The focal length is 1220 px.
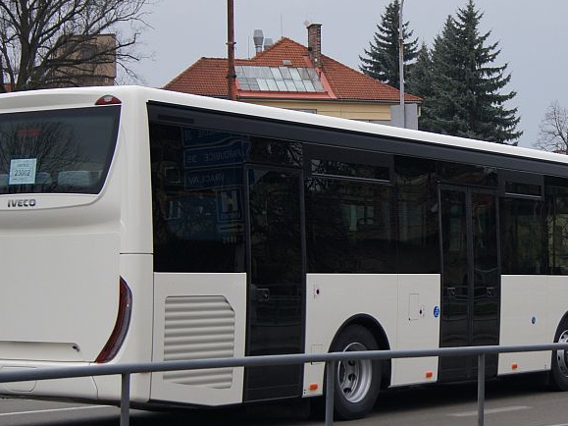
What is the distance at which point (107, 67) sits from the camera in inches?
1961

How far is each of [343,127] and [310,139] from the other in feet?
2.02

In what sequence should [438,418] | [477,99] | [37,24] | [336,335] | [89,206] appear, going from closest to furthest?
[438,418], [89,206], [336,335], [37,24], [477,99]

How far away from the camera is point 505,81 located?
71214 millimetres

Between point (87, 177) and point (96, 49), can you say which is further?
point (96, 49)

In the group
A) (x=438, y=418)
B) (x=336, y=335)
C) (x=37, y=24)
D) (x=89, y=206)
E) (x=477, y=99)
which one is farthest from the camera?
(x=477, y=99)

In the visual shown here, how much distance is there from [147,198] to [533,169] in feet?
24.2

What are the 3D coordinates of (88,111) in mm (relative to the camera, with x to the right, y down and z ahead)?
(-1700, -884, 10657)

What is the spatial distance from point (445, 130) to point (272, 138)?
194 ft

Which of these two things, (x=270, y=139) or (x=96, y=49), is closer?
(x=270, y=139)

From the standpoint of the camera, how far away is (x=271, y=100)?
77180mm

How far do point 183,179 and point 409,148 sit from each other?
3916 mm

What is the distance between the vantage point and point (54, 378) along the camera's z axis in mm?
5855

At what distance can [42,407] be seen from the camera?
1404 cm

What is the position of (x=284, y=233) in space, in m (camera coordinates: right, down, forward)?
(0.00, 0.19, 11.81)

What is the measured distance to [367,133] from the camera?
1321cm

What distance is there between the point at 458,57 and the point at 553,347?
62.6 metres

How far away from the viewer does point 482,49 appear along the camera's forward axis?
71077 mm

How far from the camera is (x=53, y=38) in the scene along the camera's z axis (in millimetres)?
44160

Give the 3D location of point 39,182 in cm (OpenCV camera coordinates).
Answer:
(-214, -27, 1071)

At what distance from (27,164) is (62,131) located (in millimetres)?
439

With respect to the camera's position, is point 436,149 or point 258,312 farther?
point 436,149

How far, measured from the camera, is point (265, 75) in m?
79.0
